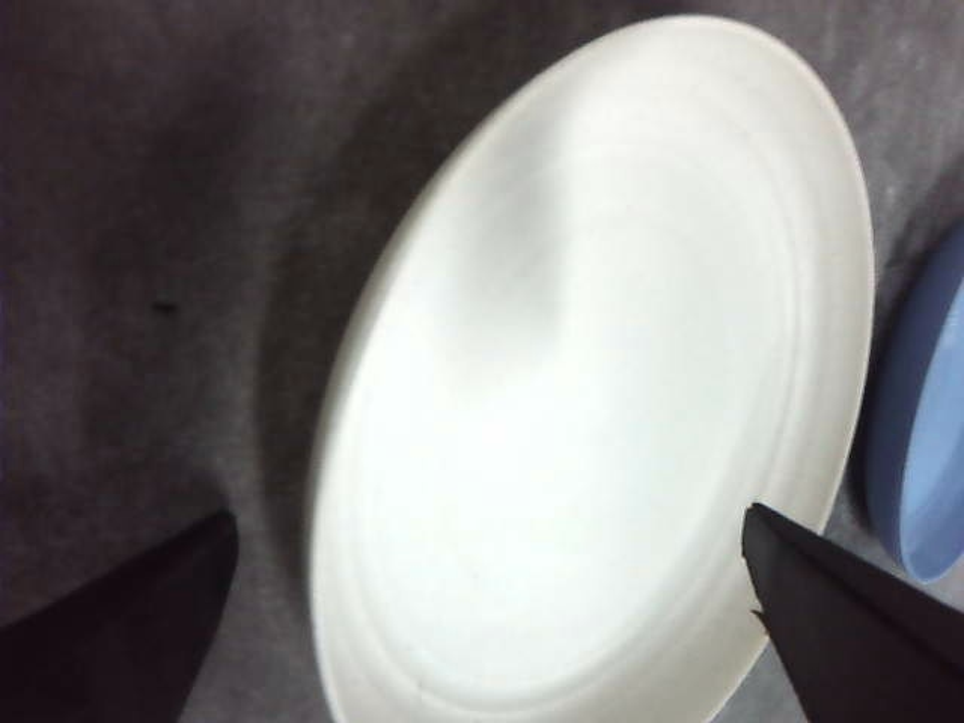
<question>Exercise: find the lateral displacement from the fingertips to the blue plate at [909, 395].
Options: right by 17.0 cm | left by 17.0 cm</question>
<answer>right by 17.0 cm</answer>
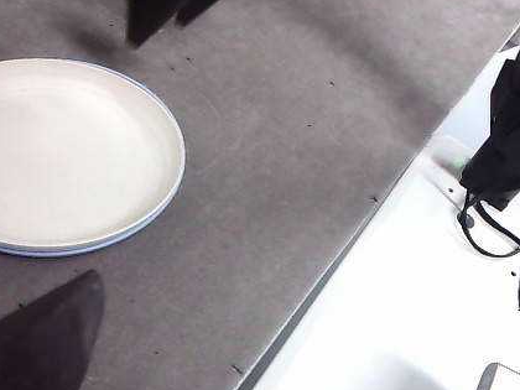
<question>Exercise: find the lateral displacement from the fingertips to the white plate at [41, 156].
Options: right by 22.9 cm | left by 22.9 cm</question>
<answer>left by 22.9 cm</answer>
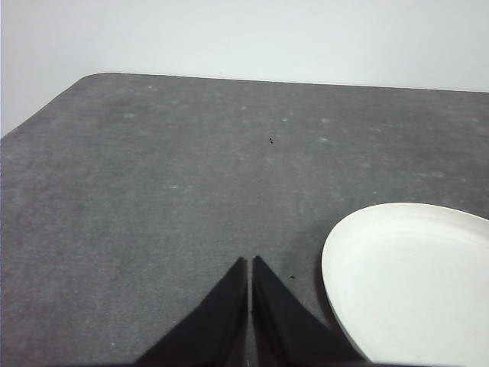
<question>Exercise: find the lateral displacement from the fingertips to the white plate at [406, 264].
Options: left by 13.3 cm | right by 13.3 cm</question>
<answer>right by 13.3 cm</answer>
